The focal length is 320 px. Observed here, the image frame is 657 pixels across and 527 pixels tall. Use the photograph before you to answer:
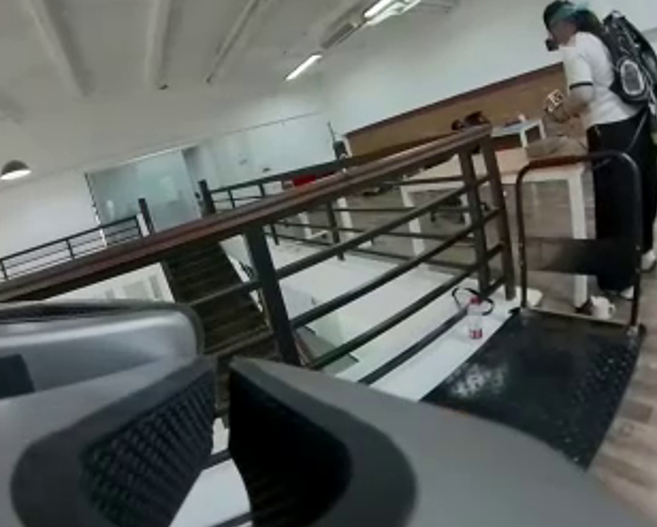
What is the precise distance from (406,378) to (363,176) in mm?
877

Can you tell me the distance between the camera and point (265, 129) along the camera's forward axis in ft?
20.904

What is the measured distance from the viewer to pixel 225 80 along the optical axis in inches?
225.52

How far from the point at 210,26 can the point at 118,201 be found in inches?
147.18

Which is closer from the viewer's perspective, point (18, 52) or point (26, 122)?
point (18, 52)

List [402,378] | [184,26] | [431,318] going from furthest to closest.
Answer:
1. [184,26]
2. [431,318]
3. [402,378]

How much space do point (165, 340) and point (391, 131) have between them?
696.4cm

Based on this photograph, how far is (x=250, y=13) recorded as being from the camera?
3674mm

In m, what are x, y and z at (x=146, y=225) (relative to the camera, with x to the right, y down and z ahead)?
(-3.370, -0.648, 5.361)

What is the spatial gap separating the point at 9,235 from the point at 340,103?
769.8cm

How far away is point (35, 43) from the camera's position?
2.320 meters

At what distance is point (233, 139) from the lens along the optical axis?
609.6 centimetres

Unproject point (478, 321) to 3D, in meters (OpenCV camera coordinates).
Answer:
(0.675, 0.264, 1.505)

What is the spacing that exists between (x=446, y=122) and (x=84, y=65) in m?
6.225

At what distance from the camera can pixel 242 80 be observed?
5.896 metres

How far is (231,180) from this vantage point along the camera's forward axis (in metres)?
6.239

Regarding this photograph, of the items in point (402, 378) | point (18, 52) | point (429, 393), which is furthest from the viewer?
point (18, 52)

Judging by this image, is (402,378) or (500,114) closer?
(402,378)

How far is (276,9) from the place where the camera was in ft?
12.698

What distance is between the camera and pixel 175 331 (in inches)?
3.79

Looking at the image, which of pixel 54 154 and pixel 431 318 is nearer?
pixel 431 318

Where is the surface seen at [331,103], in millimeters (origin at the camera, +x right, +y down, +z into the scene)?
(233, -3723, 7203)

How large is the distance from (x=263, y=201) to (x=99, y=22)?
4257 millimetres
